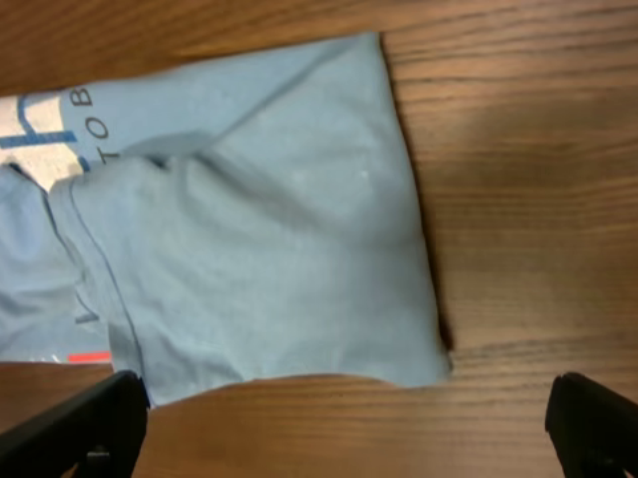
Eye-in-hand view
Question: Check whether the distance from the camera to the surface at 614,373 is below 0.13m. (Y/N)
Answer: N.

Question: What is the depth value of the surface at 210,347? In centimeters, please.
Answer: About 28.4cm.

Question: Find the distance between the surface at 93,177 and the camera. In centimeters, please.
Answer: About 28.1cm.

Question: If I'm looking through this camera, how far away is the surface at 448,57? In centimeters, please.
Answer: About 19.1cm.

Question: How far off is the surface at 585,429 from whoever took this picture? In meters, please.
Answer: About 0.078m.

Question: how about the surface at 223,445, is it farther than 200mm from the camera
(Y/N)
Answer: Y.

